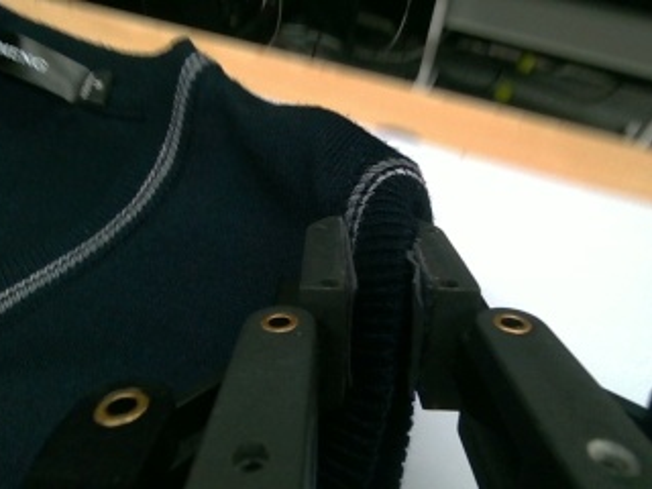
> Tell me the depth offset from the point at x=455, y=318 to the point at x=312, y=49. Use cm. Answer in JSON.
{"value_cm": 159.6}
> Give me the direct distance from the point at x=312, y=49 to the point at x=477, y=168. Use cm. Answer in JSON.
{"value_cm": 157.5}
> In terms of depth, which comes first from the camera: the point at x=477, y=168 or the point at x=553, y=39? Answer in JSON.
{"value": "point at x=477, y=168"}
